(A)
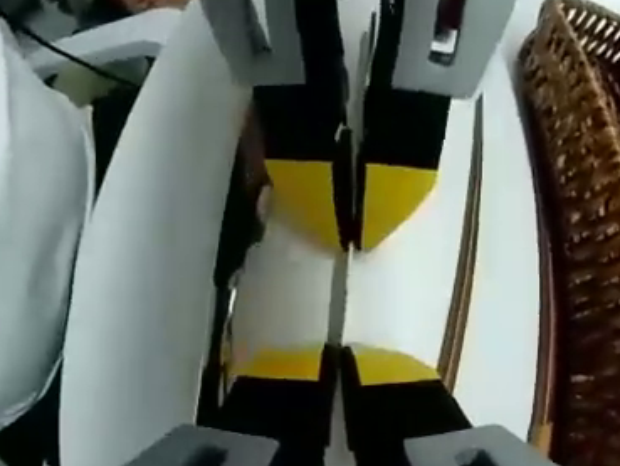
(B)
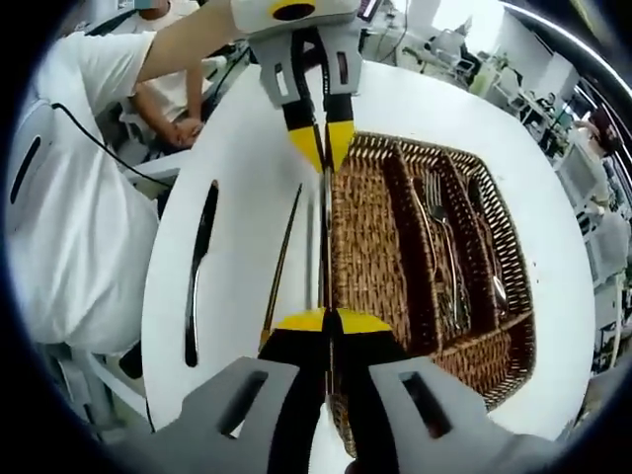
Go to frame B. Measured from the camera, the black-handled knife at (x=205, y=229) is 8 inches away.
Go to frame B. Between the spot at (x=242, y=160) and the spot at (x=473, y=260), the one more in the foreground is the spot at (x=473, y=260).
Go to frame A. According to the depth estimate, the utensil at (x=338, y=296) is 5 inches from the camera.
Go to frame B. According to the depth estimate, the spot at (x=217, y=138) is 11 inches from the camera.
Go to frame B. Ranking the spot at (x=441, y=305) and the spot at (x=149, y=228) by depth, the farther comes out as the spot at (x=149, y=228).
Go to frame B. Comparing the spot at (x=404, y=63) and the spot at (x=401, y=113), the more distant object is the spot at (x=404, y=63).
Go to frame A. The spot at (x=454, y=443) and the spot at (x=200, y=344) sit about 4 inches from each other.
